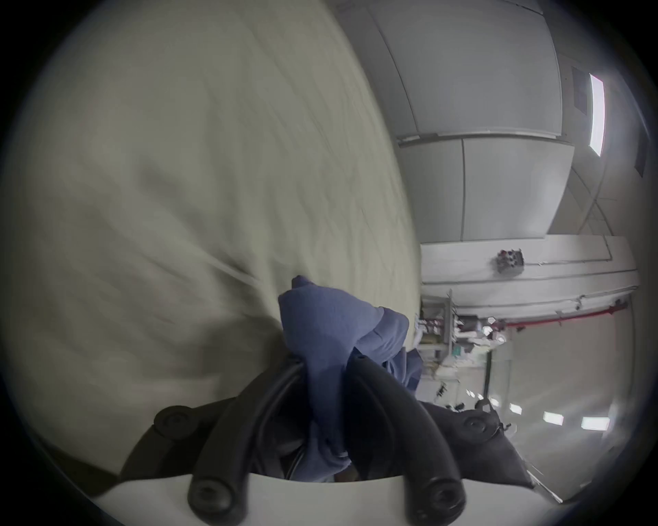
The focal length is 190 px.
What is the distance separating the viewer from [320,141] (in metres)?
0.19

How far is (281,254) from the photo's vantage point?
15.0cm

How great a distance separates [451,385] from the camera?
11.596 ft

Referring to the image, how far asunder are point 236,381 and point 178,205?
121mm

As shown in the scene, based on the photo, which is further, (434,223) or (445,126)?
(434,223)

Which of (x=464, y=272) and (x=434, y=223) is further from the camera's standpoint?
(x=464, y=272)

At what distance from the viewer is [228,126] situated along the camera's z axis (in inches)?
3.86

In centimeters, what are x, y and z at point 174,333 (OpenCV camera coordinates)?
(-8.5, 3.8, 8.1)

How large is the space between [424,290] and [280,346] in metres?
2.67

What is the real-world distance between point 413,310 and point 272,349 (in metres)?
0.92

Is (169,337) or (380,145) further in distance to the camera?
(380,145)

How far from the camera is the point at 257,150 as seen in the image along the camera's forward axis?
122mm

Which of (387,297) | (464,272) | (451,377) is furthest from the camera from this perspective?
(451,377)

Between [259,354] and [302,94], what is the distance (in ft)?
0.85

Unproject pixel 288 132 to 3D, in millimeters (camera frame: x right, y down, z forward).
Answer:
(-37, -119, 147)

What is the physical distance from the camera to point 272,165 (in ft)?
0.45

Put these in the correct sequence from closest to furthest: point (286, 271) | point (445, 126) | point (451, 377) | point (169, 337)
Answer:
point (169, 337)
point (286, 271)
point (445, 126)
point (451, 377)

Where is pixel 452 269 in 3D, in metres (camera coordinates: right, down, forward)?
(1.648, 0.077, 2.269)

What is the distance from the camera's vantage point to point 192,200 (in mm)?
88

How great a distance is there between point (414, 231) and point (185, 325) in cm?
109.8

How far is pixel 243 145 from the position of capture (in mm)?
111

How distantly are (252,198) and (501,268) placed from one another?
9.647 ft

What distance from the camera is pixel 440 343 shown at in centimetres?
165.2
